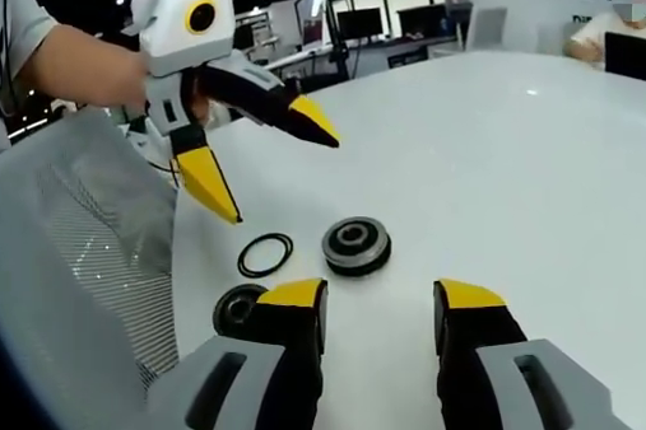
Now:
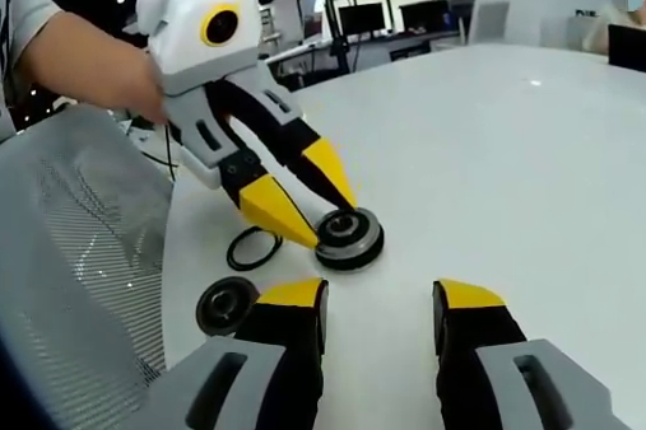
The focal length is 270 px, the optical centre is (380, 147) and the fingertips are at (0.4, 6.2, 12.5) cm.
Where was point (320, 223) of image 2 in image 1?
[331, 231]
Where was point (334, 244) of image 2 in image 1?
[344, 253]
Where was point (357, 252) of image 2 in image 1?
[366, 260]
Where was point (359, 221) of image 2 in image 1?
[369, 231]
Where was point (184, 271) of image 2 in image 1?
[194, 277]
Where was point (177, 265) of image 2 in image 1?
[187, 270]
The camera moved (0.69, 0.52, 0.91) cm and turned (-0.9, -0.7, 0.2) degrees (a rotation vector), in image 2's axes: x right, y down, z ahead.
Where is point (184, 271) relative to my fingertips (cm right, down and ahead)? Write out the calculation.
In image 1: (194, 277)
Lens distortion: too large to triangulate
Depth: about 14.8 cm
Right of the camera: about -14.8 cm
Down from the camera: about 9.4 cm
Offset = (right, down, depth) - fingertips = (-14.8, 9.4, 14.8) - (0.4, 6.2, 12.5) = (-15.2, 3.2, 2.3) cm
Would closing now pinch that exact spot? no
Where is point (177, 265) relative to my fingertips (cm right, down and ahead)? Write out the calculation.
In image 1: (187, 270)
Lens distortion: too large to triangulate
Depth: about 15.3 cm
Right of the camera: about -16.0 cm
Down from the camera: about 9.3 cm
Offset = (right, down, depth) - fingertips = (-16.0, 9.3, 15.3) - (0.4, 6.2, 12.5) = (-16.4, 3.1, 2.8) cm
Would closing now pinch that exact spot? no
